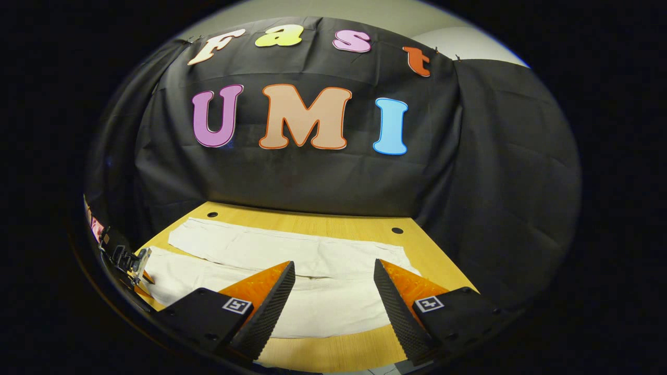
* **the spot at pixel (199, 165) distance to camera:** 57.4 cm
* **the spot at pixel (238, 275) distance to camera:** 32.3 cm
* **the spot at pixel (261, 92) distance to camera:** 50.6 cm
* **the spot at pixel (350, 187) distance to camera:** 70.2 cm
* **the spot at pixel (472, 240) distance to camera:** 56.6 cm
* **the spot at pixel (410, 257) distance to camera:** 47.8 cm
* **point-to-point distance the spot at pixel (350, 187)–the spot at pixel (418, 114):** 51.1 cm
